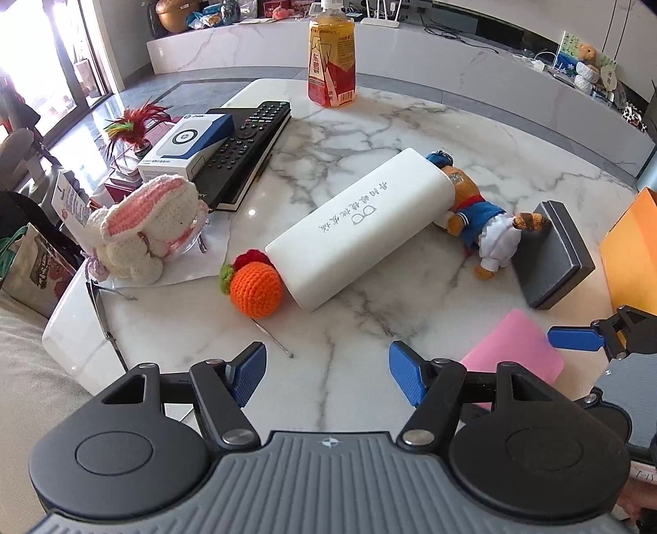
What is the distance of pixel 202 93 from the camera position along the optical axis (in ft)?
4.41

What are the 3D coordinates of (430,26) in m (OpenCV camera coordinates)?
(0.558, -1.362, 1.200)

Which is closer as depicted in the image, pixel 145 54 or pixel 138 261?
pixel 138 261

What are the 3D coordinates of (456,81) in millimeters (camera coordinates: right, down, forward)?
(648, -983, 1240)

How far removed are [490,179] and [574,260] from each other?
18.6 cm

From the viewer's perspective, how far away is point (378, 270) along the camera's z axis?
26.0 centimetres

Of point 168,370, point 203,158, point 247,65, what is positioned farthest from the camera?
point 247,65

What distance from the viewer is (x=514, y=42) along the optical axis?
1104mm

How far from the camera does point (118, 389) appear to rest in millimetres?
71

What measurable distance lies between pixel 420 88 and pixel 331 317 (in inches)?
59.94

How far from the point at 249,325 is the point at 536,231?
0.25 metres

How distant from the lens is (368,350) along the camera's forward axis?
0.22 meters

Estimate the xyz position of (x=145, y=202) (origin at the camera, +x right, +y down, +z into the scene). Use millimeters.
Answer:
(-142, -56, 202)

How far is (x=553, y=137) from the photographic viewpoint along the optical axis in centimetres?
116.5

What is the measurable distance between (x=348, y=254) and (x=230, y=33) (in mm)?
1876

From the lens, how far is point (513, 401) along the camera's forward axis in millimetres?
68

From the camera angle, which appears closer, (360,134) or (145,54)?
(360,134)

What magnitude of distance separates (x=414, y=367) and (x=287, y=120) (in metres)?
0.39

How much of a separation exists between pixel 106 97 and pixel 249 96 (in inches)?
84.52

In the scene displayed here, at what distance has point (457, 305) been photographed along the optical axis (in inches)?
9.53

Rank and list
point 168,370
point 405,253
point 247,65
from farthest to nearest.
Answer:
point 247,65 > point 405,253 > point 168,370

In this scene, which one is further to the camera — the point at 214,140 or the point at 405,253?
the point at 214,140

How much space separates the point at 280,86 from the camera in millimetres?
467
